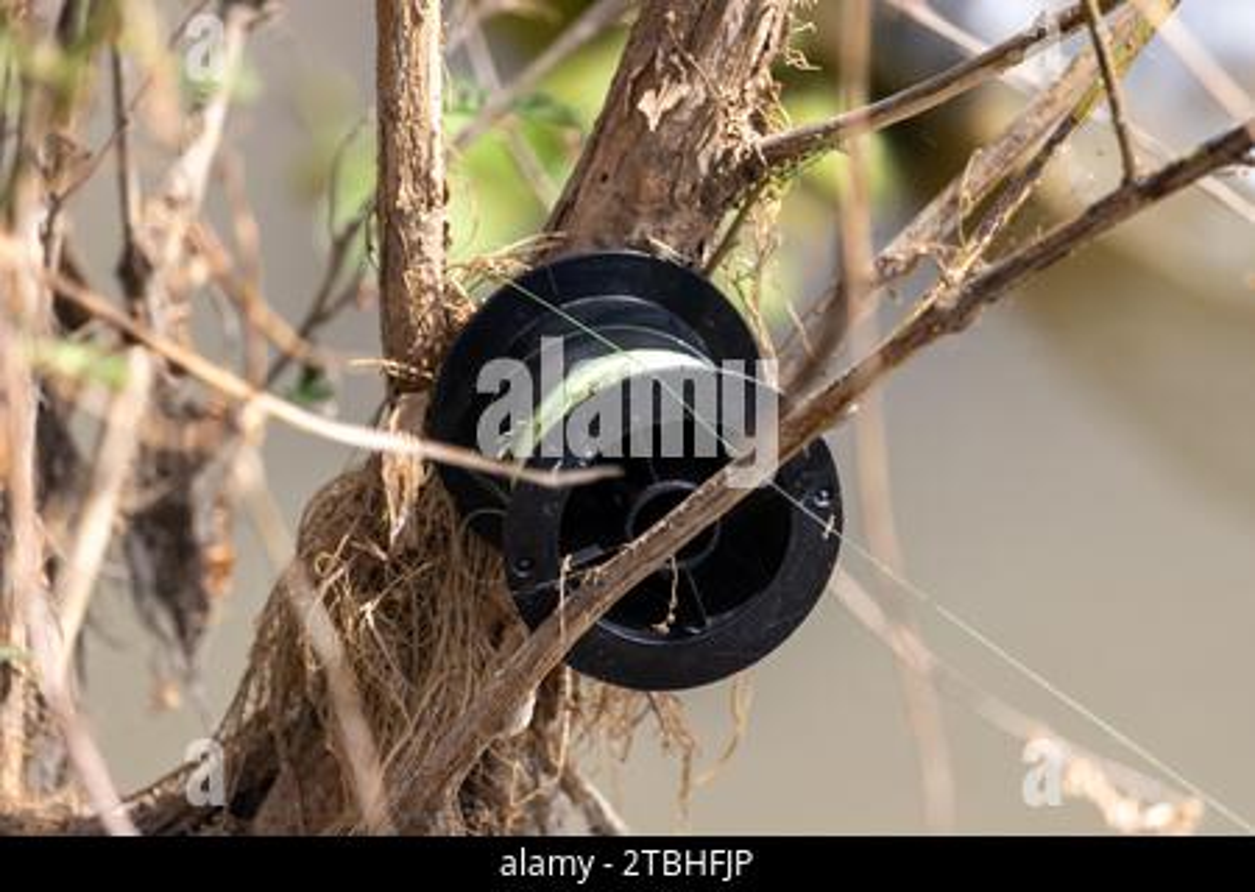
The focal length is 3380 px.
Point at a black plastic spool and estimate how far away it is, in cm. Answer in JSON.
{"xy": [609, 514], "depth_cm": 68.6}
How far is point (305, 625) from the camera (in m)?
0.715
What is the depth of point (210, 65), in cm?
85.7
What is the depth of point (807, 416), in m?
0.593
